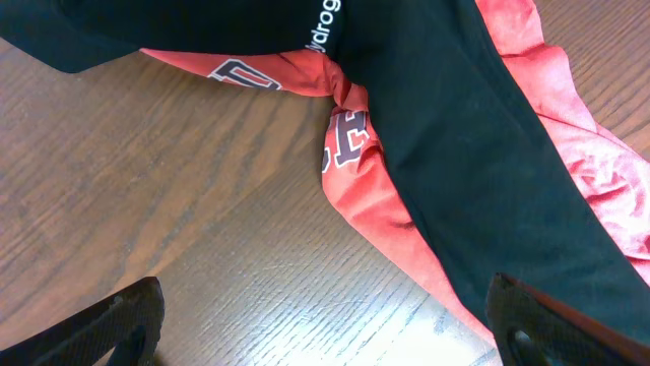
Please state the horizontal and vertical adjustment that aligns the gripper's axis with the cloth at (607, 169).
Right by 21.7 cm; down by 2.4 cm
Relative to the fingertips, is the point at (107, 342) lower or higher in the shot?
Lower
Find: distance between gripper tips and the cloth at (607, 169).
Approximately 27.1 cm
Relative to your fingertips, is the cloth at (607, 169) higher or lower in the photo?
Higher
